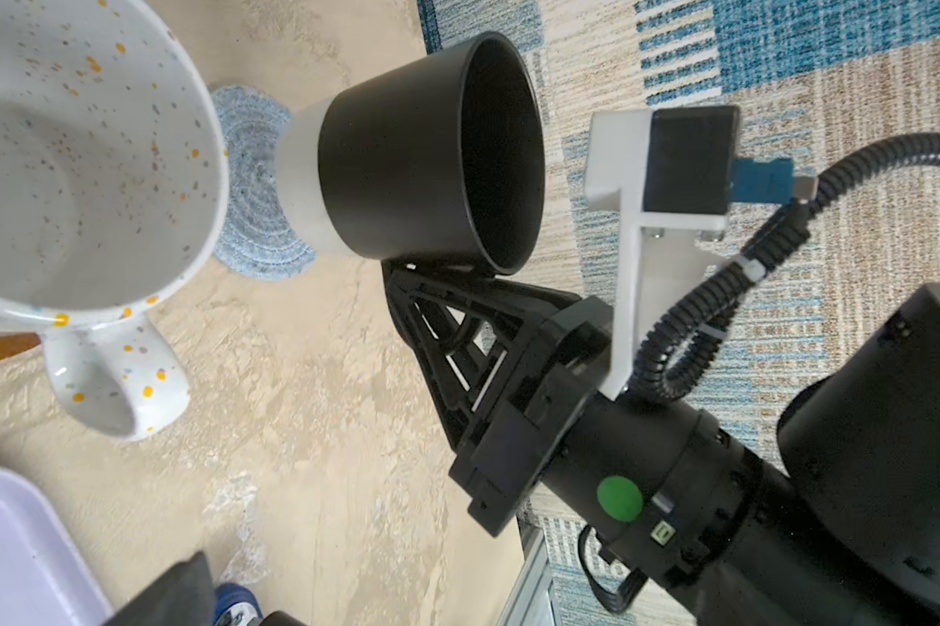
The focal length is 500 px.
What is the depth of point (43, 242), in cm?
19.1
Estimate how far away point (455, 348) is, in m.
0.227
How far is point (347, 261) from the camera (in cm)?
36.0
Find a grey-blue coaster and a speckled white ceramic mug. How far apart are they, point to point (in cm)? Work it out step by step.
Grey-blue coaster: pixel (264, 250), depth ≈ 29.2 cm
Speckled white ceramic mug: pixel (4, 191), depth ≈ 18.3 cm
Offset in the image plane ≈ 5.5 cm
Depth offset = 29.2 - 18.3 = 10.9 cm
Total distance = √(offset in the image plane² + depth offset²) = √(5.5² + 10.9²) = 12.2 cm
